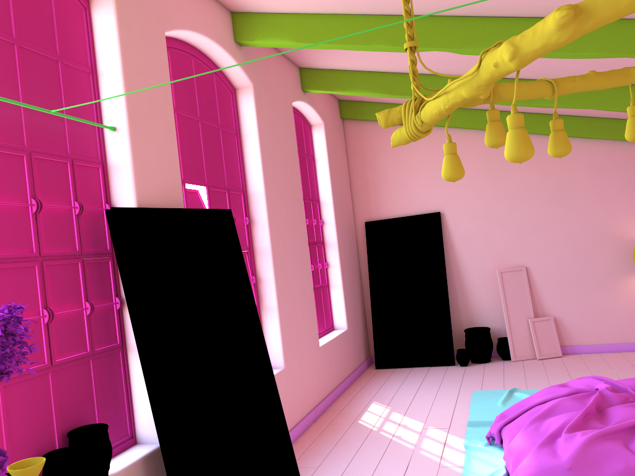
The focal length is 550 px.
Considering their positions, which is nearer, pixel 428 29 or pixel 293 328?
pixel 428 29

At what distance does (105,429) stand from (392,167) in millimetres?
6286

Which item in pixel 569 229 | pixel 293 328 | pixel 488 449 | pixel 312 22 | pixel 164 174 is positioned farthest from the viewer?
pixel 569 229

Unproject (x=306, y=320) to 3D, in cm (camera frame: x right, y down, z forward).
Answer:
(-12, 84, 611)

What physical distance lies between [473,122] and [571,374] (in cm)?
364

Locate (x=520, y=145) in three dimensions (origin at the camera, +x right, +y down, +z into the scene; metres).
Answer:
(0.71, -0.34, 1.91)

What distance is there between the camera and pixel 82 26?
11.5ft

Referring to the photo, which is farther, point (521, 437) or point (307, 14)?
point (307, 14)

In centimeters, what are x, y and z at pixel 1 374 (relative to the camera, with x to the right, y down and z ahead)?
(-112, 46, 196)

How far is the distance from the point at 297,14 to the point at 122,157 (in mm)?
2334

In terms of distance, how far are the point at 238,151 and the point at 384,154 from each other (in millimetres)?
3537

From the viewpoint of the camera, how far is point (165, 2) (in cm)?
408

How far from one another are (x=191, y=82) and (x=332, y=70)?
249cm

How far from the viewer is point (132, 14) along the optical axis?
3662mm

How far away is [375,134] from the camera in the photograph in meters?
8.48

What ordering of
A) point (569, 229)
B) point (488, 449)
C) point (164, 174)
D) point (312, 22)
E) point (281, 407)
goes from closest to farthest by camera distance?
point (164, 174) → point (281, 407) → point (488, 449) → point (312, 22) → point (569, 229)

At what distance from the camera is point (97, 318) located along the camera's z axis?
131 inches

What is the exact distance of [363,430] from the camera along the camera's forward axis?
5.43 m

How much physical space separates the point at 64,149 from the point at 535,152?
647 centimetres

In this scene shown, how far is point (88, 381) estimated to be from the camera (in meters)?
3.21

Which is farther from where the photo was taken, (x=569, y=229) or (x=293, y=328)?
(x=569, y=229)

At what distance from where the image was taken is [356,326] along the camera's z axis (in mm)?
8047

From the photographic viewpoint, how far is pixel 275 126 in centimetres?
587
